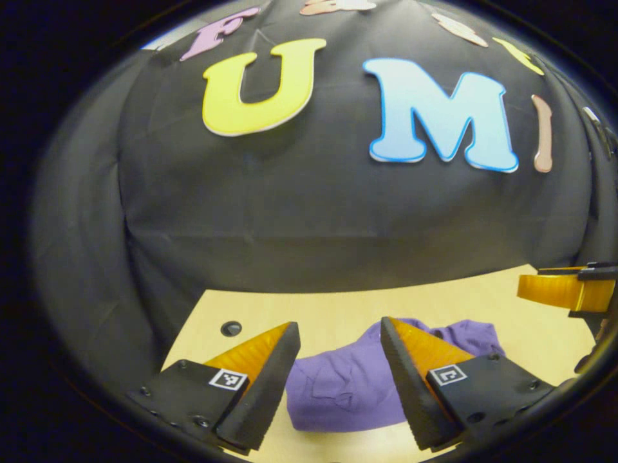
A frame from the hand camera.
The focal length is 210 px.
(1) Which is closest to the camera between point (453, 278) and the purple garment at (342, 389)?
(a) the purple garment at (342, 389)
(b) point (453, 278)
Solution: (a) the purple garment at (342, 389)
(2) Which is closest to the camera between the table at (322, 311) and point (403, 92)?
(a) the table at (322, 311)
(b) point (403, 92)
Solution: (b) point (403, 92)
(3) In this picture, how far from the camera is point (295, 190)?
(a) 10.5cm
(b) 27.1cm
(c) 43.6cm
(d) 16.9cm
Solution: (c) 43.6cm
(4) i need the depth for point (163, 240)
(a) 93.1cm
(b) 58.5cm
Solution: (b) 58.5cm
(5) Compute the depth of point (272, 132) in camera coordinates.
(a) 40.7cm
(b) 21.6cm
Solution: (a) 40.7cm
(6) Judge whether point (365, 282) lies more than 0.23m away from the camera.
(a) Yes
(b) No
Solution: (a) Yes
